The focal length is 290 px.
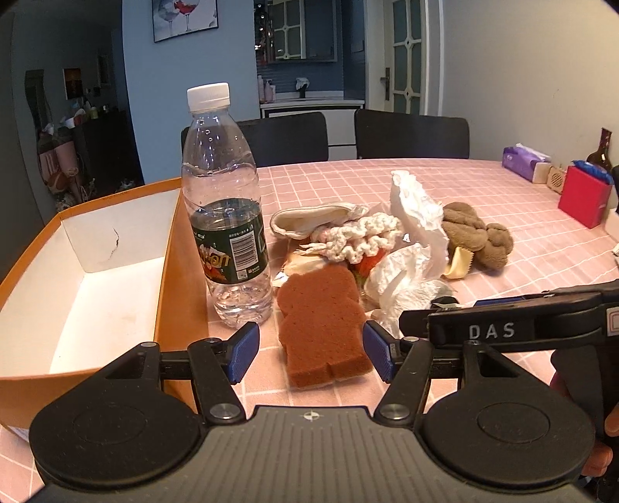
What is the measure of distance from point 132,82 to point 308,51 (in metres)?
1.486

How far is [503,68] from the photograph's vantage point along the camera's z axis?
72.0cm

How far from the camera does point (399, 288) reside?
0.813 feet

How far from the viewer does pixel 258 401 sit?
0.220 m

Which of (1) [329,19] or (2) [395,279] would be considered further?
(1) [329,19]

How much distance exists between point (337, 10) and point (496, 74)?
1.860 meters

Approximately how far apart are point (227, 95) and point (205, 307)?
21.9cm

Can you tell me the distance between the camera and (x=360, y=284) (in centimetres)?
30.9

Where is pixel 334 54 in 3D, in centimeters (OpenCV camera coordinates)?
(19.7, -178.2, 208.9)

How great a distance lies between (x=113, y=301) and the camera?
31.8 centimetres

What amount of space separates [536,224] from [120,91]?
4.390 m

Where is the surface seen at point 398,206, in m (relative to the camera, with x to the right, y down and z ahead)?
(0.096, -0.056, 0.311)

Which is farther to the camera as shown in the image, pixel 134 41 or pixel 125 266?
pixel 134 41

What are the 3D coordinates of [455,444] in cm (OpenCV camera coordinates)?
(3.0, 3.9, 4.6)

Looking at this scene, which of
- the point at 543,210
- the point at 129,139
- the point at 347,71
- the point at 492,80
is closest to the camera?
the point at 543,210

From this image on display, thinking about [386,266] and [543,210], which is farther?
[543,210]

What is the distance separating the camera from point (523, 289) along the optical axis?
1.025 ft

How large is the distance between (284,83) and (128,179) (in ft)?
7.184

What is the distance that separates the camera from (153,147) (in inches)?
68.20

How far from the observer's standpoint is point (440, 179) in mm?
648

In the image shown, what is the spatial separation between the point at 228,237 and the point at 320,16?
2.653 metres

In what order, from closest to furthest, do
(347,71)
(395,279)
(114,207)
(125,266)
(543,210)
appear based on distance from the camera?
1. (395,279)
2. (114,207)
3. (125,266)
4. (543,210)
5. (347,71)

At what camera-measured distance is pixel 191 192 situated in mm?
211
